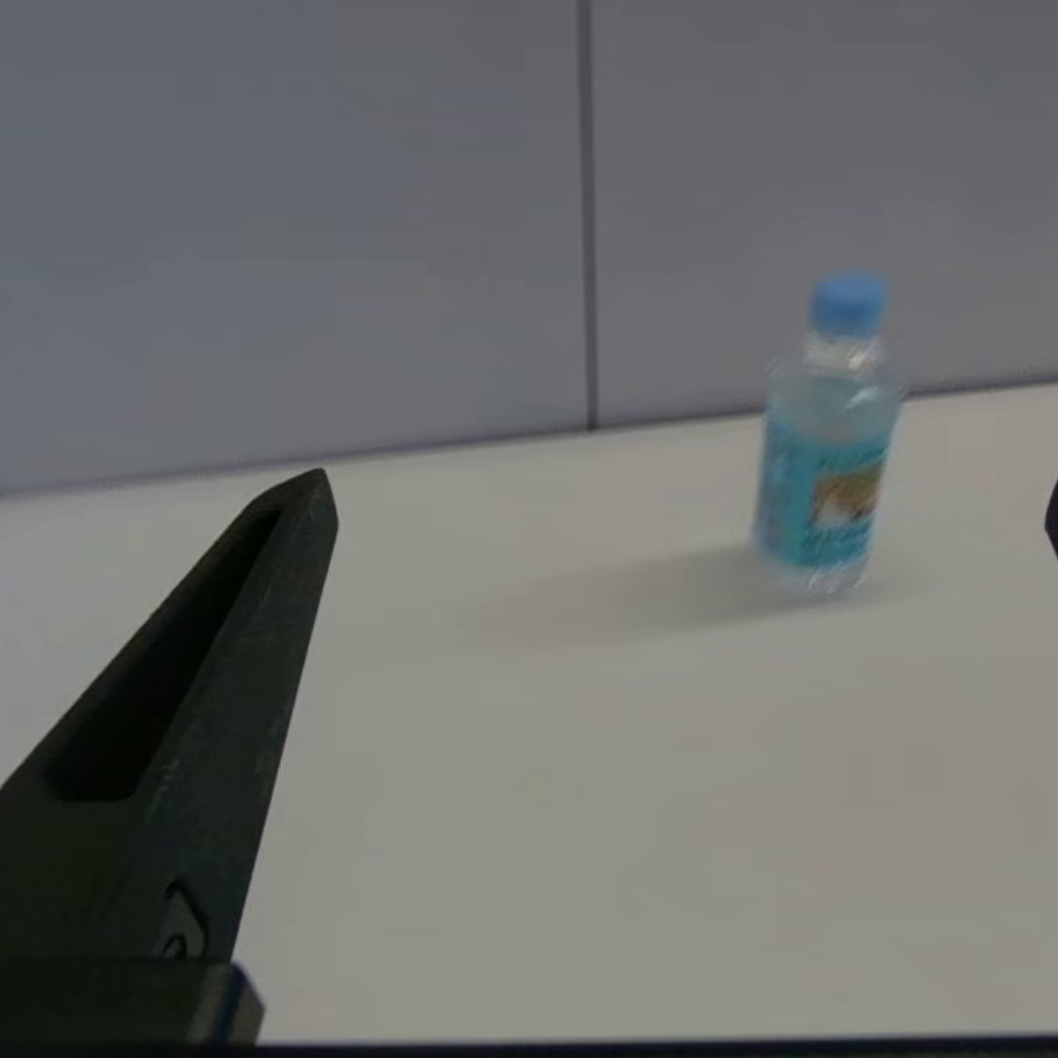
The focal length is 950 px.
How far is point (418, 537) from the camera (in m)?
0.570
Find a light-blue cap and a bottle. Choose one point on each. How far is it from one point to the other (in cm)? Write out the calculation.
Light-blue cap: pixel (850, 296), depth ≈ 42.7 cm
Bottle: pixel (836, 391), depth ≈ 44.3 cm
Offset in the image plane ≈ 4.1 cm
Depth offset = 44.3 − 42.7 = 1.6 cm
Straight-line distance = √(offset in the image plane² + depth offset²) = √(4.1² + 1.6²) = 4.4 cm
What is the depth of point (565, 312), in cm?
59.8
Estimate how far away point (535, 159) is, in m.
0.532
